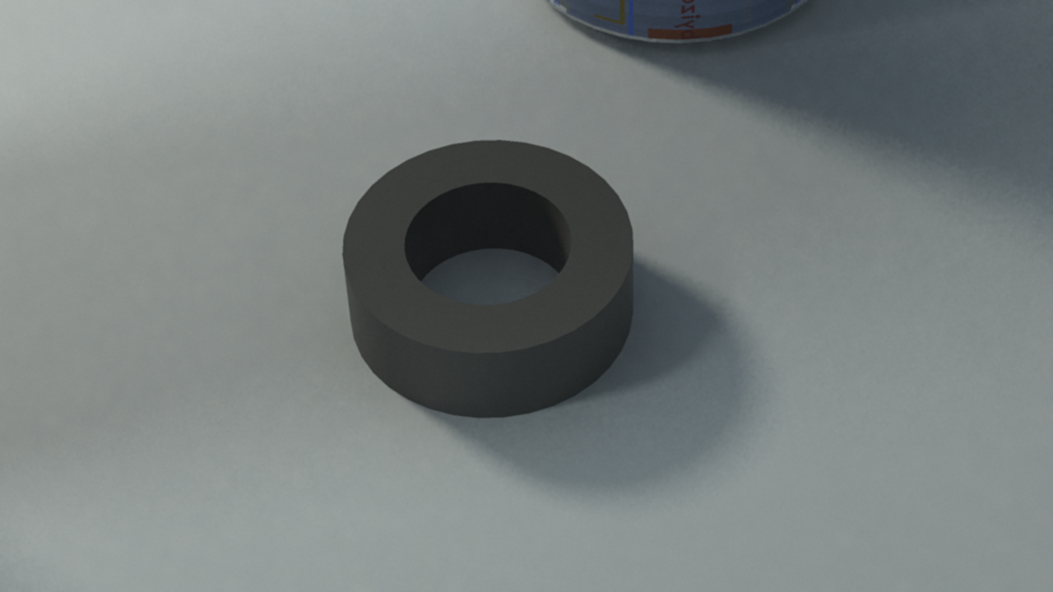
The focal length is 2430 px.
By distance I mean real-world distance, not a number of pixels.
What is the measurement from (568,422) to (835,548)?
56 mm

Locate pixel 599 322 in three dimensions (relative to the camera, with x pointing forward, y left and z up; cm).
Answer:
(45.3, -1.4, -0.5)

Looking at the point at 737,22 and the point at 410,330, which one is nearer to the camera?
the point at 410,330

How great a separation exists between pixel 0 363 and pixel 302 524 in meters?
0.073

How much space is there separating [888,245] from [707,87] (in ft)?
0.190

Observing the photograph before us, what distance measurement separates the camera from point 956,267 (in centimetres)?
48.2

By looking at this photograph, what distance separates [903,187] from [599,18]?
76 mm

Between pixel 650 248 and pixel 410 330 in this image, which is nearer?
pixel 410 330

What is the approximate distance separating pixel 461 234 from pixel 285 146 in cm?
4.9

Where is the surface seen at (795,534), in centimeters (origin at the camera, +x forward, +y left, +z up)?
(43.9, -4.9, -4.3)

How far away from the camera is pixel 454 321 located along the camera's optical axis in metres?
0.451

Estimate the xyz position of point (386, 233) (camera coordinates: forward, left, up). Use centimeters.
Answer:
(46.6, 2.7, 1.2)

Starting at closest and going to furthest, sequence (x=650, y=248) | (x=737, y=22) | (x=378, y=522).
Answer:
(x=378, y=522)
(x=650, y=248)
(x=737, y=22)

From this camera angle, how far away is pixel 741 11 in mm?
518

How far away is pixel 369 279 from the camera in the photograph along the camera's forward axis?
45.8 cm

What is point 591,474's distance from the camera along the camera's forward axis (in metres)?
0.450

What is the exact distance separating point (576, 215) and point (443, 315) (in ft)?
0.116

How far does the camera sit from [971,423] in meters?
0.455

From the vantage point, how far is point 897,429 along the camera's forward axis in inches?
17.91

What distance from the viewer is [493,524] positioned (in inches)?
17.43

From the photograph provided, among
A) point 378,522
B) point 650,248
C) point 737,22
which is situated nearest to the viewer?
point 378,522

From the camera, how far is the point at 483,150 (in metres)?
0.480
